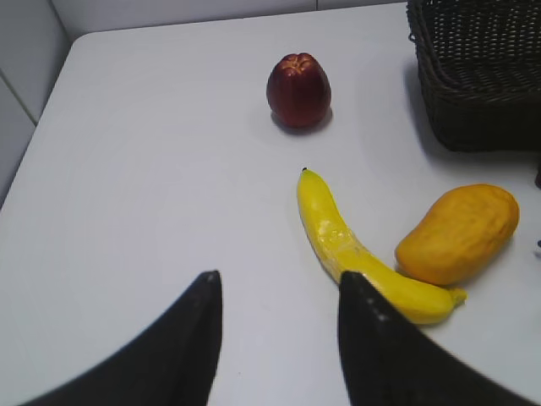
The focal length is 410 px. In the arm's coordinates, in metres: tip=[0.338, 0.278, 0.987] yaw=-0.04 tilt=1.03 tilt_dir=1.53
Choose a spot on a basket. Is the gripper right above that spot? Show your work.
Basket: at (490, 114)
Spot straight below the gripper: below the image
Offset right in the image ≈ 0.211 m
Offset up in the image ≈ 0.269 m
Image right, in the arm's axes = (cos(yaw), sin(yaw)) = (cos(-0.04), sin(-0.04)) = (0.999, -0.040)
Image up, in the arm's axes = (-sin(yaw), cos(yaw)) = (0.040, 0.999)
Move = offset right · image right + offset up · image up = 0.211 · (0.999, -0.040) + 0.269 · (0.040, 0.999) = (0.222, 0.260) m
Target = tip + move = (0.338, 0.278) + (0.222, 0.260) = (0.560, 0.538) m
Distance to move = √(0.222² + 0.260²) = 0.342 m
Lined up (within 0.02 m)? 0.342 ≥ 0.02, so no
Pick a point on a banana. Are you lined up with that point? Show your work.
Banana: at (365, 265)
Spot straight below the gripper: below the image
Offset right in the image ≈ 0.076 m
Offset up in the image ≈ 0.121 m
Image right, in the arm's axes = (cos(yaw), sin(yaw)) = (cos(-0.04), sin(-0.04)) = (0.999, -0.040)
Image up, in the arm's axes = (-sin(yaw), cos(yaw)) = (0.040, 0.999)
Move = offset right · image right + offset up · image up = 0.076 · (0.999, -0.040) + 0.121 · (0.040, 0.999) = (0.081, 0.118) m
Target = tip + move = (0.338, 0.278) + (0.081, 0.118) = (0.419, 0.396) m
Distance to move = √(0.081² + 0.118²) = 0.143 m
Lined up (within 0.02 m)? 0.143 ≥ 0.02, so no
